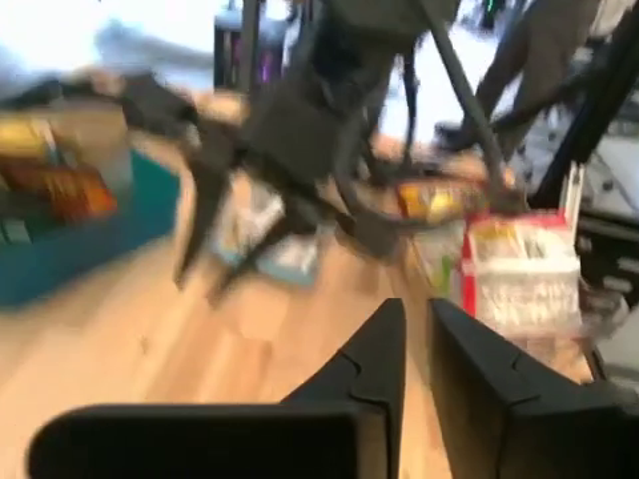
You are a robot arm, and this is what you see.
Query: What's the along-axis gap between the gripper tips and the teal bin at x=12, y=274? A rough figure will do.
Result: 20 cm
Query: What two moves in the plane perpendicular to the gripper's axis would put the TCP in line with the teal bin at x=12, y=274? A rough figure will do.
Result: left by 29 cm, then down by 8 cm
